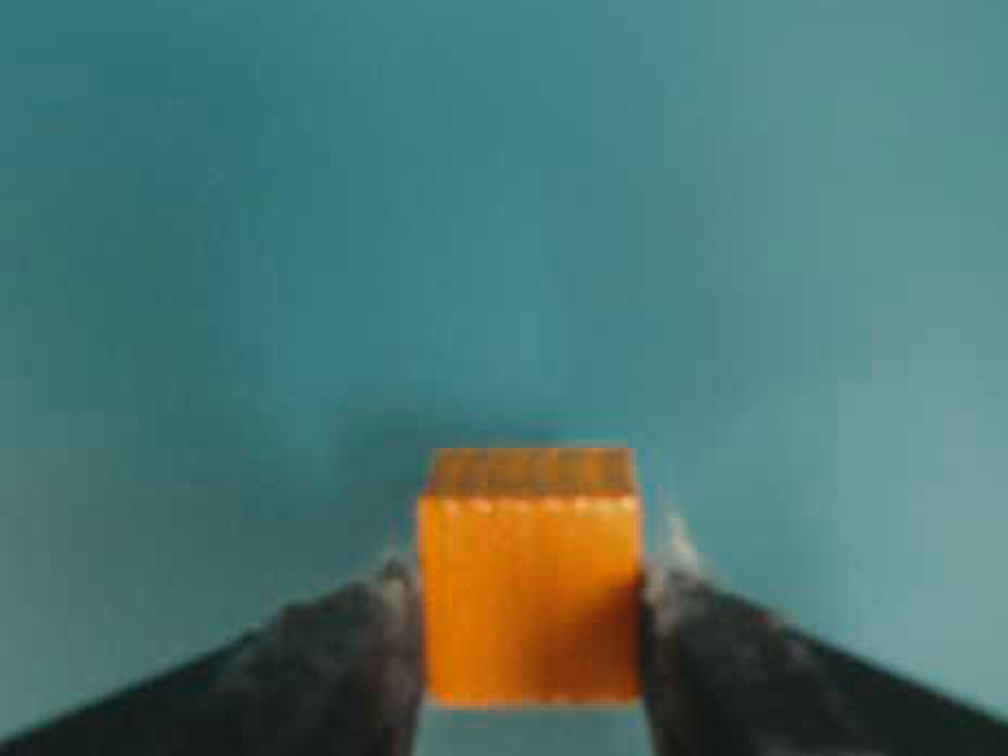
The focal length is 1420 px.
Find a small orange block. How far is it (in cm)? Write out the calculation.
Position in the image: (530, 571)
Edge pixels: (529, 449), (529, 706)
Size in the image = 706 - 449 = 257 px
Real size: about 3.0 cm
Distance from the camera = focal length * real size / size in the image = 1420 * 3.0 / 257 = 16.6 cm
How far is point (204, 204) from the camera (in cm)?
22.7
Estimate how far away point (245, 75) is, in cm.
22.2
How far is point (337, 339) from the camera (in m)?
0.225
